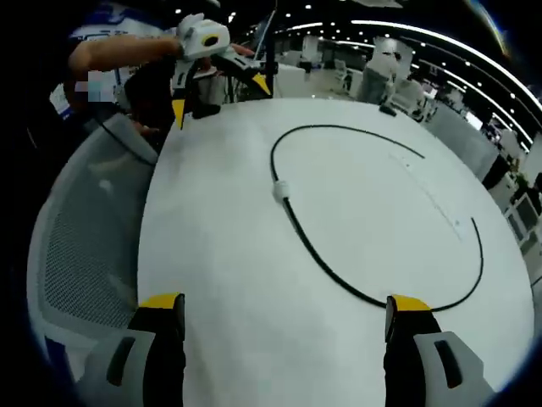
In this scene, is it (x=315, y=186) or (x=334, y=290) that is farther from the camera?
(x=315, y=186)

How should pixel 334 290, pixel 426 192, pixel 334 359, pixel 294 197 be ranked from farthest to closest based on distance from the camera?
pixel 426 192
pixel 294 197
pixel 334 290
pixel 334 359

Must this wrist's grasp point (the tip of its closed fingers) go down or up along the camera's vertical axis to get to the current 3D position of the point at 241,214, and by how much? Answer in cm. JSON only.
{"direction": "up", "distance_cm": 5.7}

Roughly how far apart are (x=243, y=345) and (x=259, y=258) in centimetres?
11.1

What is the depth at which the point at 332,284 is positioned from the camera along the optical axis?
0.203 metres

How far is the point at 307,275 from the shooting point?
8.23 inches

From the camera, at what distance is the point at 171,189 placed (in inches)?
11.11

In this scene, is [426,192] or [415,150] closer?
[426,192]

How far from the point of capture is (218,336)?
0.156m

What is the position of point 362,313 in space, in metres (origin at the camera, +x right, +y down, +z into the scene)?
(0.106, 0.128, 0.179)

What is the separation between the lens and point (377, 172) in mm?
347

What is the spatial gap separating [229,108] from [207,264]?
0.509 metres

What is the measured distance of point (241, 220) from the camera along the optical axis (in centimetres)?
25.3

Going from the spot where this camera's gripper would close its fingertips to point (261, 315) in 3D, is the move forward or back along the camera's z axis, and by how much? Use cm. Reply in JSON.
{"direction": "forward", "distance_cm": 5.1}

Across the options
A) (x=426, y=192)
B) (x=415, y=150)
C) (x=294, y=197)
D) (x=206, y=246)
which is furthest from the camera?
(x=415, y=150)

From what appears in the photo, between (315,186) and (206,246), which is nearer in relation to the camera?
(206,246)

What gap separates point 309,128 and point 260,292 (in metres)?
0.415

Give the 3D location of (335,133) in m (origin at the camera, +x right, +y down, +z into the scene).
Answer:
(0.158, -0.209, 0.438)

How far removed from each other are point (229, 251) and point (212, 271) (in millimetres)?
36

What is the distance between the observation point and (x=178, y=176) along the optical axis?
30.3 centimetres

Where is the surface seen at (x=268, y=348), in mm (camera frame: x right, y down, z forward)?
(-10, 150, 152)

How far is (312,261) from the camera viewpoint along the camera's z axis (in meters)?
0.221

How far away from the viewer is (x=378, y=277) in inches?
8.17

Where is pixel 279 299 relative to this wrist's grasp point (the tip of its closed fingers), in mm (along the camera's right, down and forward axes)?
(-2, 41, 64)

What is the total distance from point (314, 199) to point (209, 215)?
6.52 inches

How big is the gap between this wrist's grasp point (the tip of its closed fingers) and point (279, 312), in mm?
76

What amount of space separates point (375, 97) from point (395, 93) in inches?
29.16
